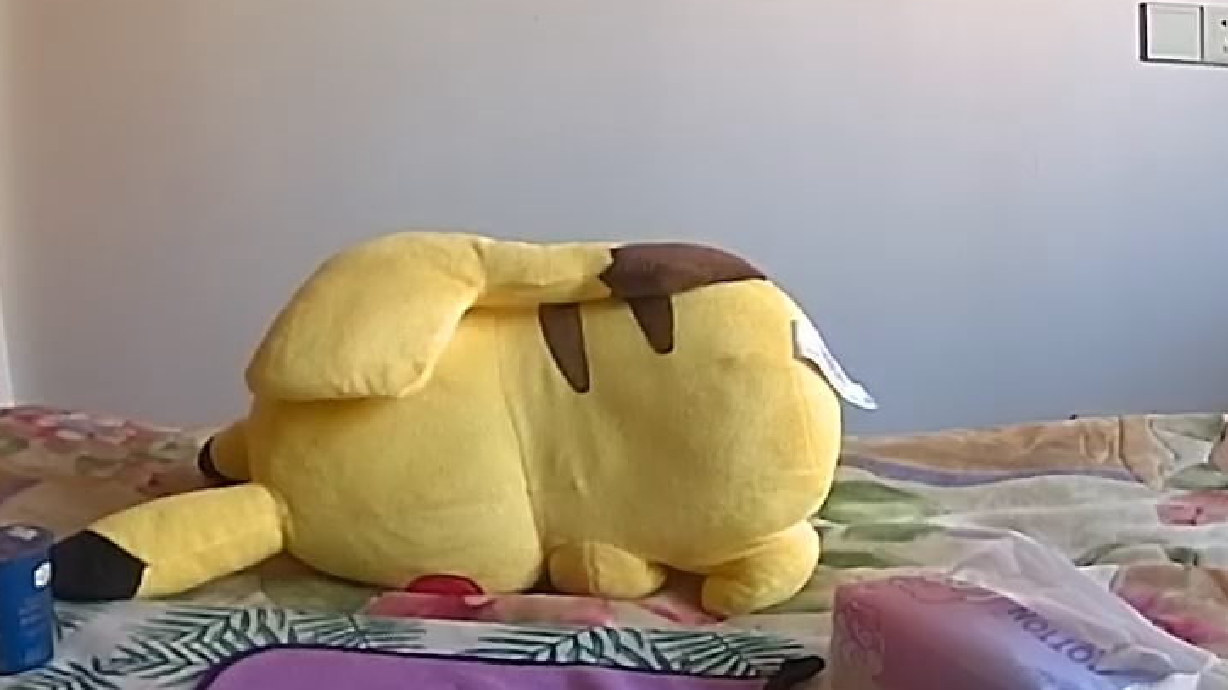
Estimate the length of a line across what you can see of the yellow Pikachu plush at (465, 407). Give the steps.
Physical span: about 21.4 cm
Edge pixels: (462, 577), (470, 238)
Span in the image = sqrt((470 - 462)^2 + (577 - 238)^2) = 339 px
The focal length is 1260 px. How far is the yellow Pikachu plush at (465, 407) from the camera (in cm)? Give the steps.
Distance from the camera = focal length * physical span / span in the image = 1260 * 21.4 / 339 = 79.5 cm
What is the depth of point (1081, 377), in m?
1.732
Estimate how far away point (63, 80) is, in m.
1.819
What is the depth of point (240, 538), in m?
0.739
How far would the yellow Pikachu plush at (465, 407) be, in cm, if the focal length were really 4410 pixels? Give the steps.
Distance from the camera = focal length * physical span / span in the image = 4410 * 21.4 / 339 = 278.4 cm
